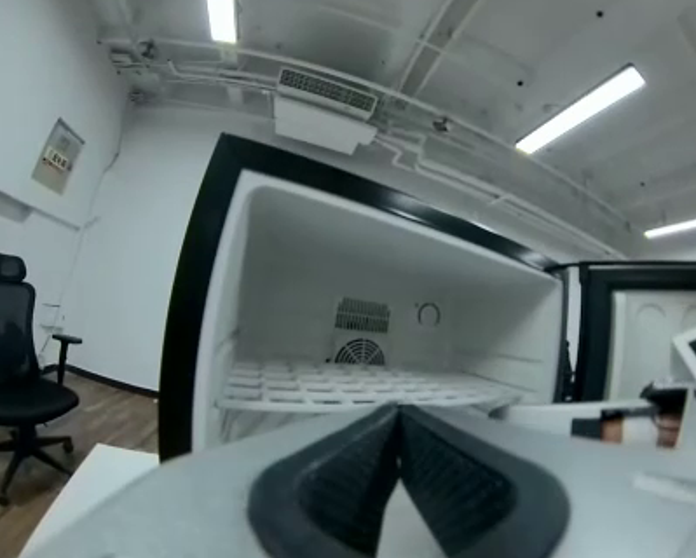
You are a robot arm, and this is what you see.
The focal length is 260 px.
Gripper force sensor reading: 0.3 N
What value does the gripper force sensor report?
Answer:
0.3 N
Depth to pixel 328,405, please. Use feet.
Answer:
0.7
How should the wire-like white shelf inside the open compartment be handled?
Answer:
It should be held level and slid gently along its supports to avoid bending or dislodging it.
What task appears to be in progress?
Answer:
Possibly accessing an open refrigerator compartment
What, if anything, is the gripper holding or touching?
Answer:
The gripper does not appear to be holding anything.
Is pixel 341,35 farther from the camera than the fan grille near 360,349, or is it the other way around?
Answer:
pixel 341,35
